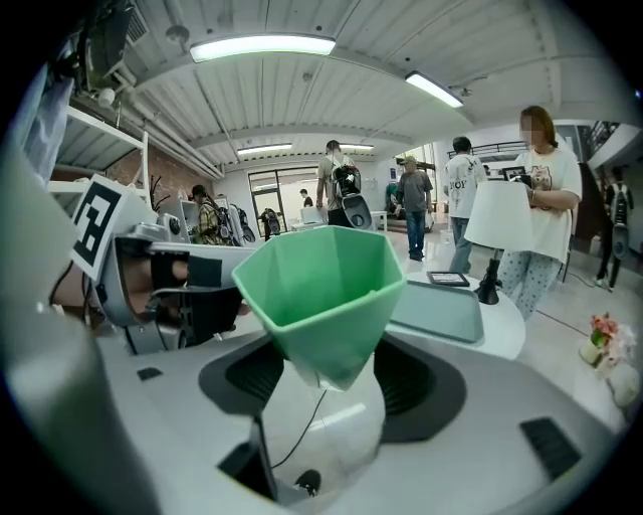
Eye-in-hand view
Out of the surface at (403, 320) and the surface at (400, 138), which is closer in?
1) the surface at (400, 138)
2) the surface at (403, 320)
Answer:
2)
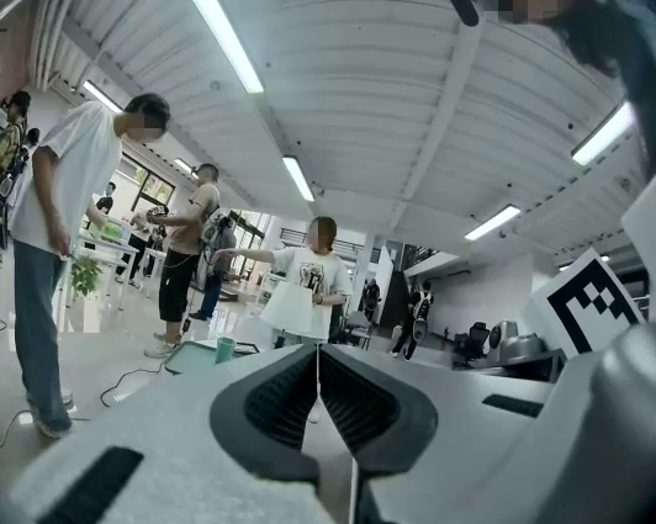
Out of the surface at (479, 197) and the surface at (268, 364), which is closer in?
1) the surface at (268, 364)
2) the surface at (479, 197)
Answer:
1)
